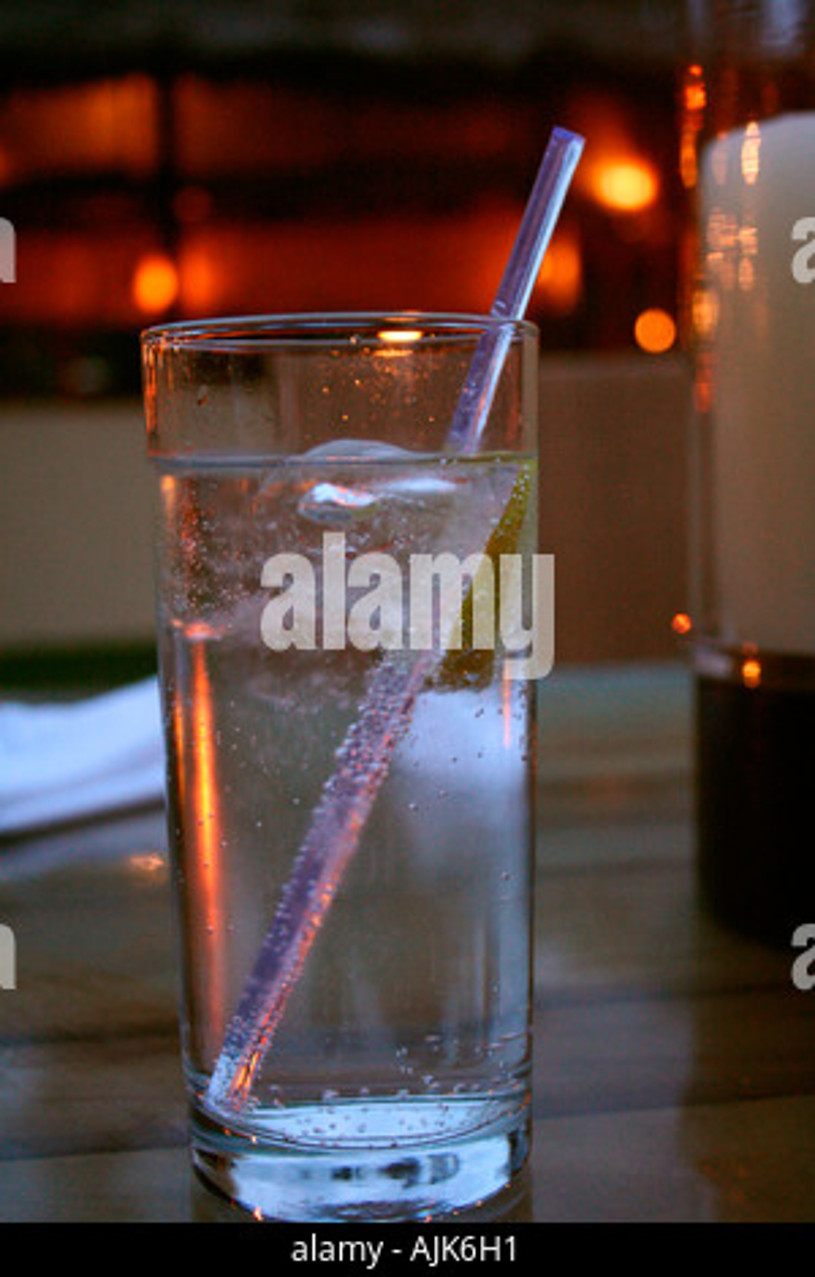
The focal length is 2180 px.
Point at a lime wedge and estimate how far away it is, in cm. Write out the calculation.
Pixel: (495, 547)
Edge pixels: (455, 688), (531, 463)
Size in the image = sqrt((531 - 455)^2 + (688 - 463)^2) = 237 px
True size: about 4.3 cm
Depth = focal length * true size / size in the image = 2180 * 4.3 / 237 = 39.6 cm
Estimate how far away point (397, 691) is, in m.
0.389
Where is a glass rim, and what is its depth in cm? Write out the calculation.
Pixel: (327, 330)
Edge pixels: (139, 335), (533, 324)
Size in the image = sqrt((533 - 139)^2 + (335 - 324)^2) = 394 px
True size: about 7.1 cm
Depth = focal length * true size / size in the image = 2180 * 7.1 / 394 = 39.3 cm
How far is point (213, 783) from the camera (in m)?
0.394
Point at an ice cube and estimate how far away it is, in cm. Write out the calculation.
Pixel: (368, 490)
Edge pixels: (302, 495), (452, 482)
Size in the image = sqrt((452 - 302)^2 + (495 - 482)^2) = 151 px
True size: about 2.7 cm
Depth = focal length * true size / size in the image = 2180 * 2.7 / 151 = 39.0 cm
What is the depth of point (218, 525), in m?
0.392
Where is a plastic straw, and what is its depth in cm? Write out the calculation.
Pixel: (378, 699)
Edge pixels: (232, 1115), (574, 137)
Size in the image = sqrt((574 - 232)^2 + (1115 - 137)^2) = 1036 px
True size: about 18.5 cm
Depth = focal length * true size / size in the image = 2180 * 18.5 / 1036 = 38.9 cm
